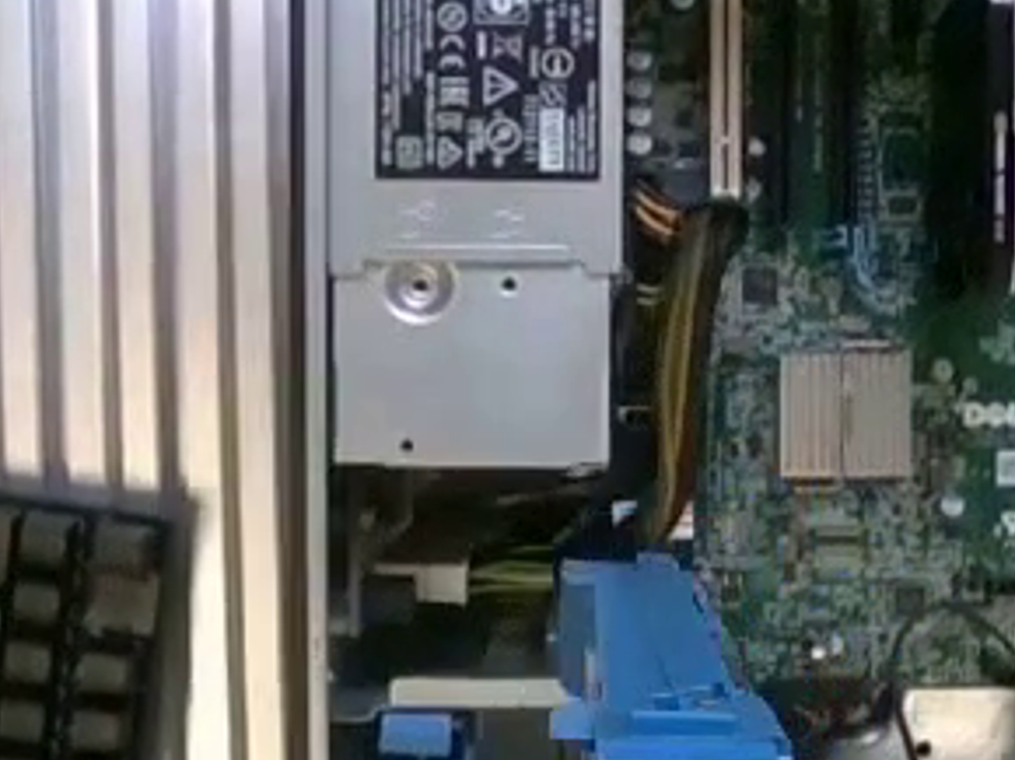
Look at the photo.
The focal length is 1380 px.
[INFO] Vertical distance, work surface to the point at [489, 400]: 16.4 cm.
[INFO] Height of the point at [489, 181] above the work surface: 16.6 cm.
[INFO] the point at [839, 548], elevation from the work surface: 1.5 cm.
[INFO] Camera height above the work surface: 48.0 cm.
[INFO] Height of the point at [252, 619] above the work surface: 0.0 cm.
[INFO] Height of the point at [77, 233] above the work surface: 0.0 cm.
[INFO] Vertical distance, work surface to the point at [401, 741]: 15.9 cm.
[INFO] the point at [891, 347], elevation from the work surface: 1.9 cm.
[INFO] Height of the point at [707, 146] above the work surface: 1.8 cm.
